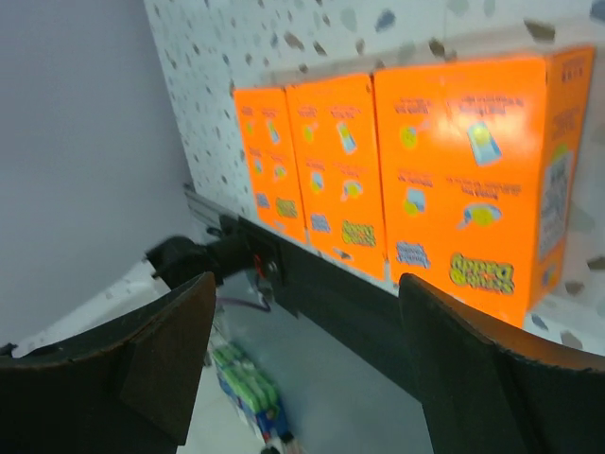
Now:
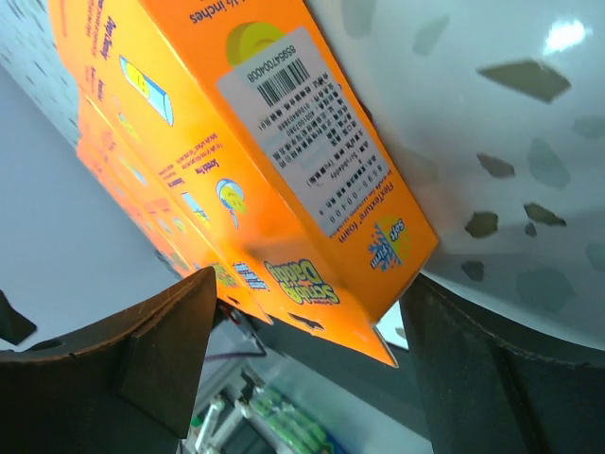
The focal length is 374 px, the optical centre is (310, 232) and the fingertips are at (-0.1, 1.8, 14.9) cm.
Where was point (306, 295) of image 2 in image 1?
[476, 282]
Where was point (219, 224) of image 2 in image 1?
[434, 220]
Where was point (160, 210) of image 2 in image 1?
[336, 171]
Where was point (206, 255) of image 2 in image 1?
[360, 217]
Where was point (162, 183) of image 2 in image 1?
[382, 166]
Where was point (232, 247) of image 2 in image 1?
[422, 233]
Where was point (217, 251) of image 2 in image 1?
[390, 226]
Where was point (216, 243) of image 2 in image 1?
[401, 224]
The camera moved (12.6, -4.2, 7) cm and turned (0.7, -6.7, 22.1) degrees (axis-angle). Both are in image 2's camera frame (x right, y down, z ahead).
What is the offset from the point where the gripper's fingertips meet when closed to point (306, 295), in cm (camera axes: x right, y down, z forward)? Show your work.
Same point in image 1: (476, 282)
Lens distortion: small
Corrected for the turn = (476, 282) rotated by (-0.7, 6.7, -22.1) degrees = (539, 211)
Shift in x = 539 − 306 = 233 px
Pixels from centre = 539 − 310 = 229 px
Depth = (focal length × move right − pixels from centre × move ahead) ÷ shift = (374 × 12.6 − 229 × 7) ÷ 233 = (4712.4 − 1603) ÷ 233 = 3109.4 ÷ 233 = 13.3 cm
Right of the camera = (x − centre x) × depth ÷ focal length = (306 − 310) × 13.3 ÷ 374 = -0.1 cm
Down from the camera = (y − centre y) × depth ÷ focal length = (295 − 232) × 13.3 ÷ 374 = 2.2 cm
Offset = (right, down, depth) − fingertips = (-0.1, 2.2, 13.3) − (-0.1, 1.8, 14.9) = (0.0, 0.4, -1.6) cm
Between the fingers? yes
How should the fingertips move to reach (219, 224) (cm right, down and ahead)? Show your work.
Same point in image 1: (434, 220)
Lens distortion: small
Corrected for the turn = (434, 220) rotated by (-0.7, 6.7, -22.1) degrees = (470, 168)
Shift in x = 470 − 219 = 251 px
Pixels from centre = 470 − 310 = 160 px
Depth = (focal length × move right − pixels from centre × move ahead) ÷ shift = (374 × 12.6 − 160 × 7) ÷ 251 = (4712.4 − 1120) ÷ 251 = 3592.4 ÷ 251 = 14.3 cm
Right of the camera = (x − centre x) × depth ÷ focal length = (219 − 310) × 14.3 ÷ 374 = -3.5 cm
Down from the camera = (y − centre y) × depth ÷ focal length = (224 − 232) × 14.3 ÷ 374 = -0.3 cm
Offset = (right, down, depth) − fingertips = (-3.5, -0.3, 14.3) − (-0.1, 1.8, 14.9) = (-3.4, -2.1, -0.6) cm
Between the fingers? no
